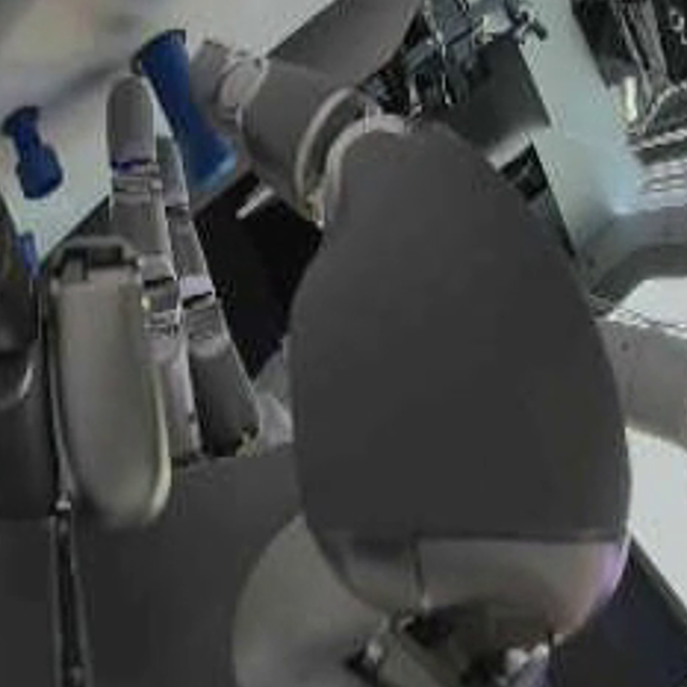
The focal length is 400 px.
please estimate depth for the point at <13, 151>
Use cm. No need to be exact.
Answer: about 9 centimetres
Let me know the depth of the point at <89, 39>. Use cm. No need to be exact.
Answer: about 8 centimetres
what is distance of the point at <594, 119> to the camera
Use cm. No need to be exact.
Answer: about 252 centimetres
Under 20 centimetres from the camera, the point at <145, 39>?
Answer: yes
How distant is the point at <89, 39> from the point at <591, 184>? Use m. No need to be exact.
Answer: about 3.40 metres
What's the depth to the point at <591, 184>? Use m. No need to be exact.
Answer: about 2.69 metres
